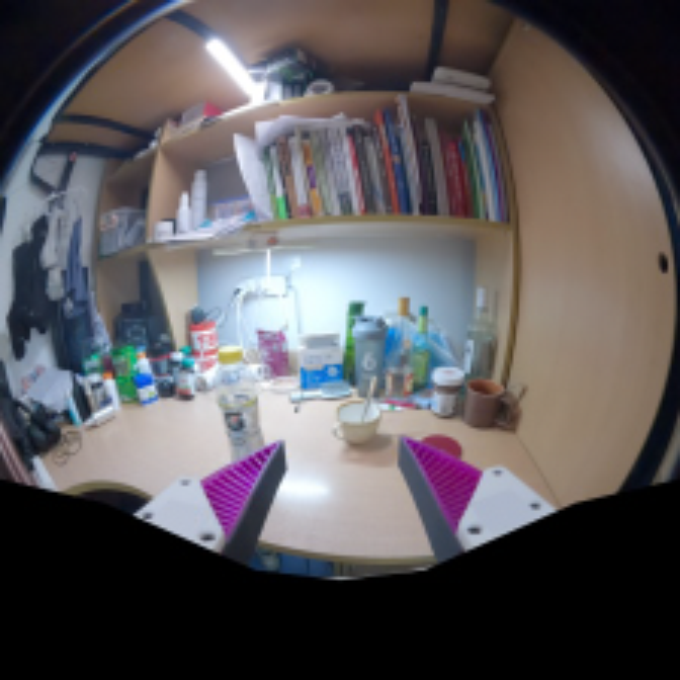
camera-to-plastic bottle located at (241, 414) distance ... 0.391 m.
depth reading for the low white cup located at (362, 423) ... 0.487 m.
the jar located at (450, 390) depth from viewpoint ... 0.590 m.
the brown pot located at (487, 402) camera distance ... 0.530 m.
